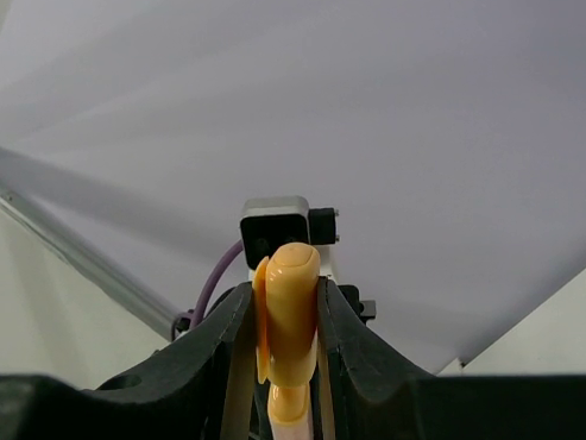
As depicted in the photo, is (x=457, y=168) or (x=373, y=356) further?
(x=457, y=168)

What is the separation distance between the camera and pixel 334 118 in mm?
665

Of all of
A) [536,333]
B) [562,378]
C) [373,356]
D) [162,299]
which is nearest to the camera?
[562,378]

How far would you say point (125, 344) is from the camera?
0.94 m

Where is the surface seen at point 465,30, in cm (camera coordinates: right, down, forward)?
(21.7, -23.9, 58.8)

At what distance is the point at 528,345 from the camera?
62.9cm

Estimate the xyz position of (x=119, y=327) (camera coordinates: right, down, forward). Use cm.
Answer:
(-34.2, 21.2, 92.6)

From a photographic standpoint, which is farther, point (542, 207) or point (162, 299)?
point (162, 299)

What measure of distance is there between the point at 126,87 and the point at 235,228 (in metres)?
0.27

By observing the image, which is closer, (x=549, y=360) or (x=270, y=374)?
(x=270, y=374)

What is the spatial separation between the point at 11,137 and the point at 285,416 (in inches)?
32.68

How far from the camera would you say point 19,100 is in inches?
30.58

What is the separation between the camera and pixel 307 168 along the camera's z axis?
702 millimetres

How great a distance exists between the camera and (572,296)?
0.62 metres

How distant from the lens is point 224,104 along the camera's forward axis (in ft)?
2.28

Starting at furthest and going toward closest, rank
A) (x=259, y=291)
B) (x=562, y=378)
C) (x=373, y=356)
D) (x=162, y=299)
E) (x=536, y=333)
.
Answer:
(x=162, y=299) > (x=536, y=333) > (x=259, y=291) > (x=373, y=356) > (x=562, y=378)

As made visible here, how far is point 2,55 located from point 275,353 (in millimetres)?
823

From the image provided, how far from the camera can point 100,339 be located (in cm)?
95.2

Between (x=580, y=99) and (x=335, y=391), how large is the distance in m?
0.64

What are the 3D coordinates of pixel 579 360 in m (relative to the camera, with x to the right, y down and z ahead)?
(0.331, 0.163, 0.527)

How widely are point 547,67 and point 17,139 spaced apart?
821 millimetres

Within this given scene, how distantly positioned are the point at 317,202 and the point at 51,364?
2.338 feet

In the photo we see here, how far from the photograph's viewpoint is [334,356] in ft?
0.29
